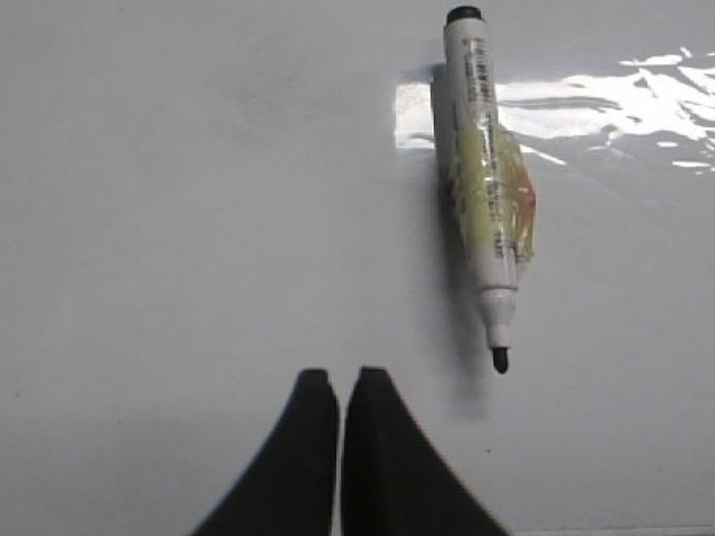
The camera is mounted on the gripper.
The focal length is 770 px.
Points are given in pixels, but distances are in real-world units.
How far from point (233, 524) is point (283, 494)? 0.7 cm
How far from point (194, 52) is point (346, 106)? 6.3 cm
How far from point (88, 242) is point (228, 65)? 8.4 cm
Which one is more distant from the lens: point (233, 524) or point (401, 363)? point (401, 363)
